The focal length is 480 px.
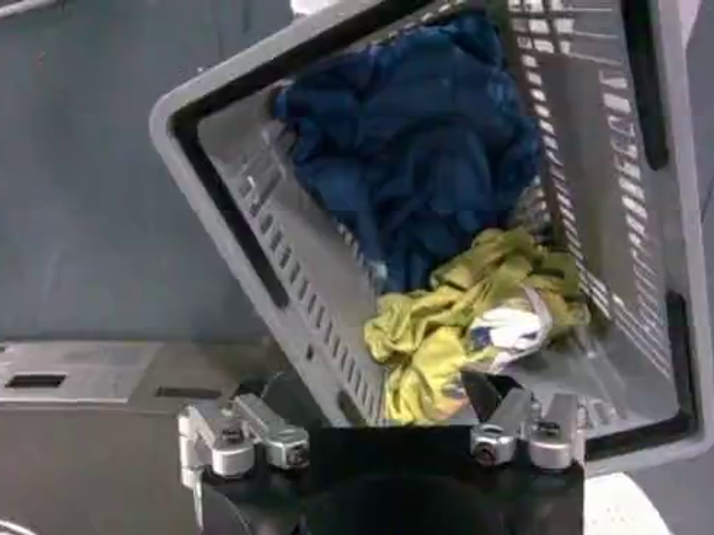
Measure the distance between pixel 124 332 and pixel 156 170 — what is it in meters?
0.297

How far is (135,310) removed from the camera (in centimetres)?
78.8

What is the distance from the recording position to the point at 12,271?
2.520 feet

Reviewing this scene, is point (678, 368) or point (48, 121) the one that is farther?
point (48, 121)

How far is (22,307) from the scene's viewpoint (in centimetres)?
79.8

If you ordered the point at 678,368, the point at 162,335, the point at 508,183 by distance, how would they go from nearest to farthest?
the point at 678,368
the point at 508,183
the point at 162,335

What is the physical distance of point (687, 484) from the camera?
0.758 meters

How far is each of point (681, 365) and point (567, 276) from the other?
6.75 inches

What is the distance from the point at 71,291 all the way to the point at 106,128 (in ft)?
0.933

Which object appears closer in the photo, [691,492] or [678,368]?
[678,368]

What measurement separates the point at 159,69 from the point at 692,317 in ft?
2.125

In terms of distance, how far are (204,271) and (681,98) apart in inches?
25.15

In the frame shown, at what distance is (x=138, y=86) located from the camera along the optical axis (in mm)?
638

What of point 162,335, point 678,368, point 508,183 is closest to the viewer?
point 678,368

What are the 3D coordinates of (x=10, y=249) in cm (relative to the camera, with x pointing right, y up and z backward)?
(-54.4, 2.8, -75.0)

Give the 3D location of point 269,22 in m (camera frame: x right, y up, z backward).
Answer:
(-0.108, 0.302, -0.594)

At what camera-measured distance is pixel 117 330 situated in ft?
2.652

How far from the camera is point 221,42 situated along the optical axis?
60.7 centimetres

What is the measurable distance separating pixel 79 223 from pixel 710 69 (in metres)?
0.849

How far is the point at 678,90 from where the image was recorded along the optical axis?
11.92 inches

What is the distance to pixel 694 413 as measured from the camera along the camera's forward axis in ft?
1.316

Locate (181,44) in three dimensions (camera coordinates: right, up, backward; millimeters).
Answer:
(-223, 283, -610)

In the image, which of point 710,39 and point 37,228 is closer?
point 710,39
